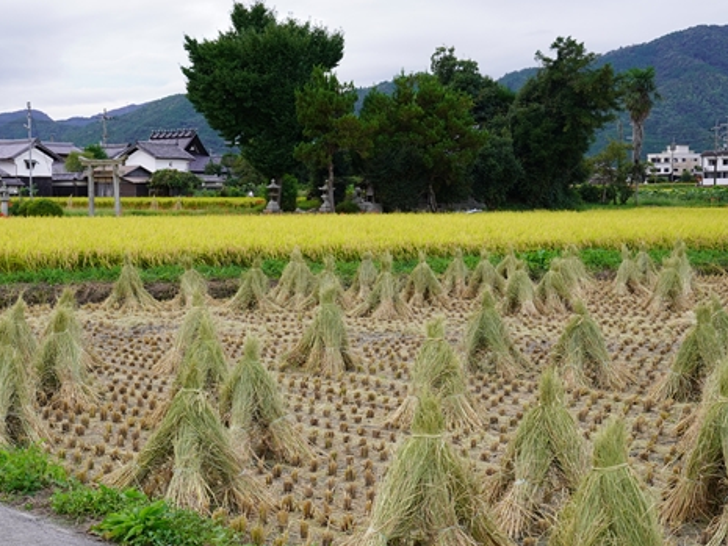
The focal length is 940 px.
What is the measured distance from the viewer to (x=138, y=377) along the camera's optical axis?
9456mm

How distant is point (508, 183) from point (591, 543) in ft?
132

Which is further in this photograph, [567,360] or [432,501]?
[567,360]

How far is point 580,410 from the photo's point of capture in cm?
811

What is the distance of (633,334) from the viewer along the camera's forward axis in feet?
40.7

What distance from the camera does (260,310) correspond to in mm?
13842

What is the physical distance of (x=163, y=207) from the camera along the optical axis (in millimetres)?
50438

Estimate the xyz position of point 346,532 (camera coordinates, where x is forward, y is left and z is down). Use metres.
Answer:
(5.13, 0.09, 1.43)

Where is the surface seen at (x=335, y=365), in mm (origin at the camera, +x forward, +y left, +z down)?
(9664, 292, 952)

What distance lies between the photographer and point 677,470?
636cm

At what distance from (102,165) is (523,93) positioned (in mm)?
20878

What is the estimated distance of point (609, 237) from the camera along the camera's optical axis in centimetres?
2249

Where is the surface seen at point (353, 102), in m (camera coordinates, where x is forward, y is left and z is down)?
(37.25, 0.44, -6.75)

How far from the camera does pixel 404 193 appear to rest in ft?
129

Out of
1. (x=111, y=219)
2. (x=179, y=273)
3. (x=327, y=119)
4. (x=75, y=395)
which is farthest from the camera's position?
(x=327, y=119)

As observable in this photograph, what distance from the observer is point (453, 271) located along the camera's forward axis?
15937mm

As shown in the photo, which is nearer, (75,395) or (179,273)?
(75,395)

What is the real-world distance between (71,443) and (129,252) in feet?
30.3

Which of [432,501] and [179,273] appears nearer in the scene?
[432,501]

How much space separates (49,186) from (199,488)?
6609 centimetres

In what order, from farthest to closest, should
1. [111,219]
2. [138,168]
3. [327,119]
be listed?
[138,168], [327,119], [111,219]

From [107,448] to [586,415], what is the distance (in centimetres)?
392

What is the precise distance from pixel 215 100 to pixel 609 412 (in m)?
37.1
